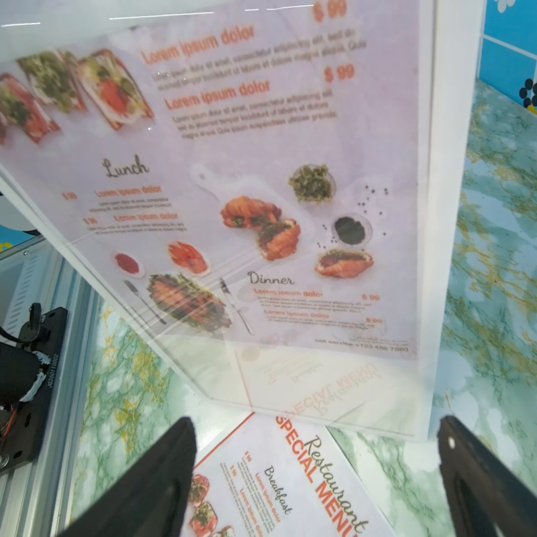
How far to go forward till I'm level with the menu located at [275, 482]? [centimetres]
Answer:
9.8cm.
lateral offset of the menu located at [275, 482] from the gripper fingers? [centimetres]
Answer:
Left: 3.2cm.
